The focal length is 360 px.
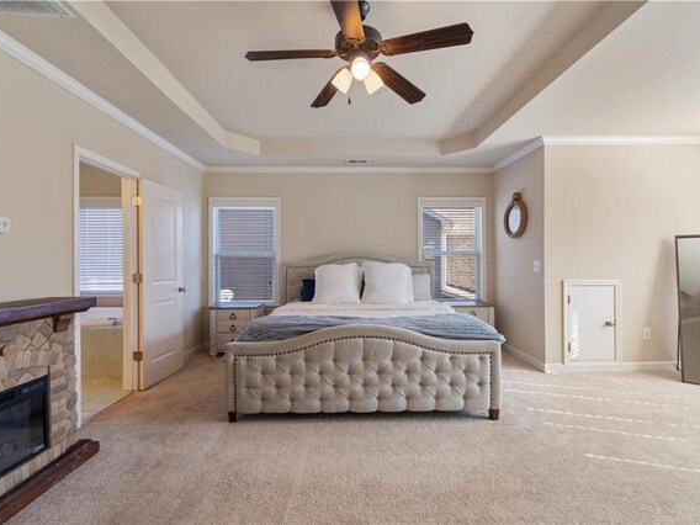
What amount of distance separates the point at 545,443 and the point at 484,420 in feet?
1.47

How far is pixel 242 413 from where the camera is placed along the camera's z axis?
2.88 metres

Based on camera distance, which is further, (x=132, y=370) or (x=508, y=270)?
(x=508, y=270)

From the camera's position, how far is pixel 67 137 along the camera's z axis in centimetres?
264

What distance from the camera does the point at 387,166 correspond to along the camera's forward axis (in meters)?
5.10

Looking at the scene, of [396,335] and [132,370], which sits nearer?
[396,335]

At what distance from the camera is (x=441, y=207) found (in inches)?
205

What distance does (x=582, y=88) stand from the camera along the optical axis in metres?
2.72

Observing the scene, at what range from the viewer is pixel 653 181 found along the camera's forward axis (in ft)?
12.8

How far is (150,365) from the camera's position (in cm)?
364

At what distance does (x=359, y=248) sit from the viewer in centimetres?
512

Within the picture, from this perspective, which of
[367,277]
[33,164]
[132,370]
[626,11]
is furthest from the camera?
[367,277]

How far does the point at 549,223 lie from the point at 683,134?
170 cm

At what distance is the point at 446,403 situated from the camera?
279cm

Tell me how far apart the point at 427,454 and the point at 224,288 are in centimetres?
382

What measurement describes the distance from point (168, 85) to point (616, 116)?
3943 millimetres

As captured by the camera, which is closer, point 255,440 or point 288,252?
point 255,440

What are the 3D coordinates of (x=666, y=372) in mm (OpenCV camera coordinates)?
(3459, 1205, 3859)

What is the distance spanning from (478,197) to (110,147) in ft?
14.6

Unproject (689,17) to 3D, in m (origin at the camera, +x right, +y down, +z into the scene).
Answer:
(1.86, -1.34, 1.93)

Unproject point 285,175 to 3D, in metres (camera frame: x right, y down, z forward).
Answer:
(-0.92, -1.24, 5.13)

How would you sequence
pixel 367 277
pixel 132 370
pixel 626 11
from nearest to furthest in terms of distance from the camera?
pixel 626 11 → pixel 132 370 → pixel 367 277

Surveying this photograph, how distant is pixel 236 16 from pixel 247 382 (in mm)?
2499
